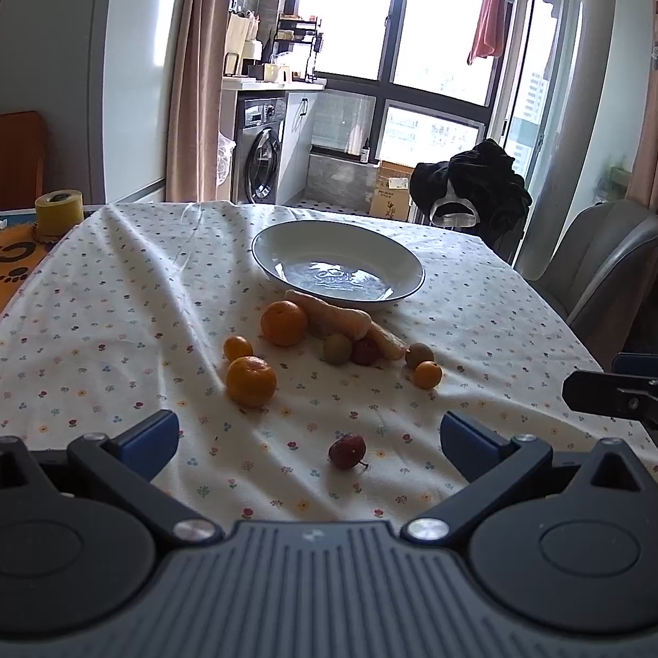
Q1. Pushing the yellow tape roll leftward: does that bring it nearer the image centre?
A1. no

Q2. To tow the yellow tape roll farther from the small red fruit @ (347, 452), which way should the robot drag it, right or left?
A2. left

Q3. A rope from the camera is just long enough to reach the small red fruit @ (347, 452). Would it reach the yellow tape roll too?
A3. no

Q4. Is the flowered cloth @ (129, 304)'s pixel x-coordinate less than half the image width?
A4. yes

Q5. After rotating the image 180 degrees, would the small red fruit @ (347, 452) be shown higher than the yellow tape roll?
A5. yes

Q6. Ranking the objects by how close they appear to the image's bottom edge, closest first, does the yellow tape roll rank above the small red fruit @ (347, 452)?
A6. no

